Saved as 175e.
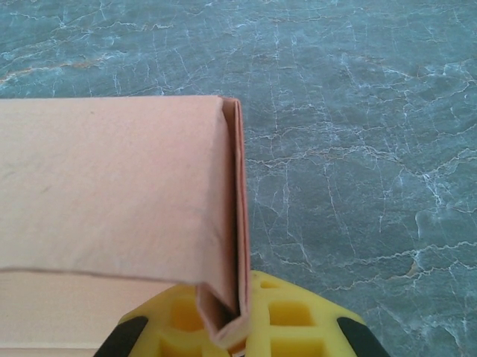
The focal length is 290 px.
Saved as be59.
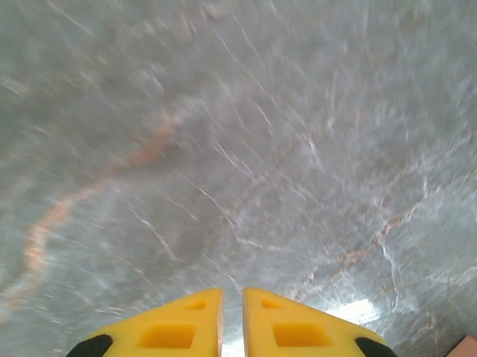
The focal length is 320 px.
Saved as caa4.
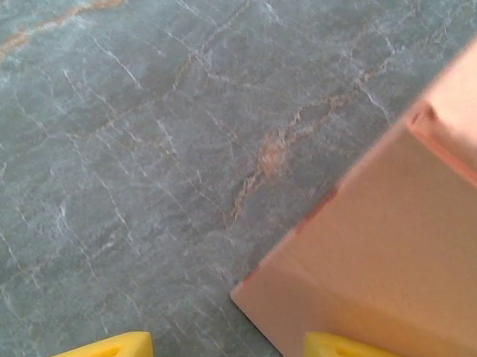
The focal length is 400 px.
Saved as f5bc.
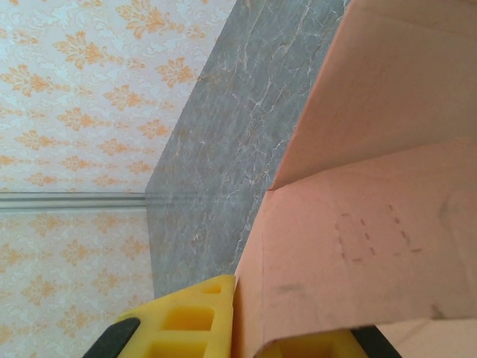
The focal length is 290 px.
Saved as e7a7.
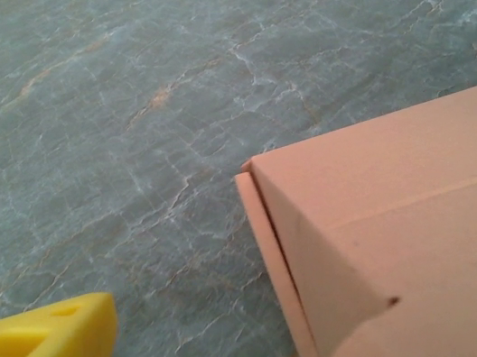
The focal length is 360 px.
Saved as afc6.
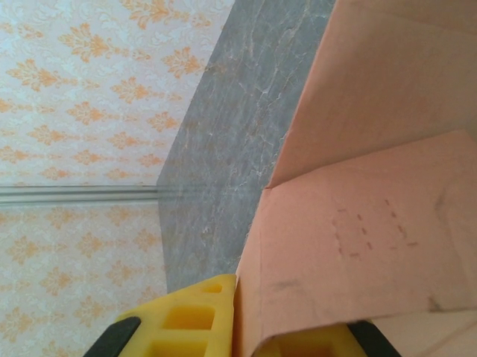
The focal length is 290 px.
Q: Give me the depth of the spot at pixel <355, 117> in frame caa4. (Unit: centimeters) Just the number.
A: 18.0
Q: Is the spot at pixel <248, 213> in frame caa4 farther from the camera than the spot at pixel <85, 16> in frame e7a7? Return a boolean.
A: False
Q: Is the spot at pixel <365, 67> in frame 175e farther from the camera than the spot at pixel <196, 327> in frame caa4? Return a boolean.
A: True
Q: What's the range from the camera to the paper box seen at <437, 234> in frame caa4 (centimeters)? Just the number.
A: 5.7
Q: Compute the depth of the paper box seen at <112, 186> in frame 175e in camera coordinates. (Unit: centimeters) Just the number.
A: 6.1
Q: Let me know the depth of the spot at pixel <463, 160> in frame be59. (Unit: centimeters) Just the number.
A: 16.4
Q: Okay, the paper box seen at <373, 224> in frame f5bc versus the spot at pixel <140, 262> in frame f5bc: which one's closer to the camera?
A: paper box seen at <373, 224> in frame f5bc
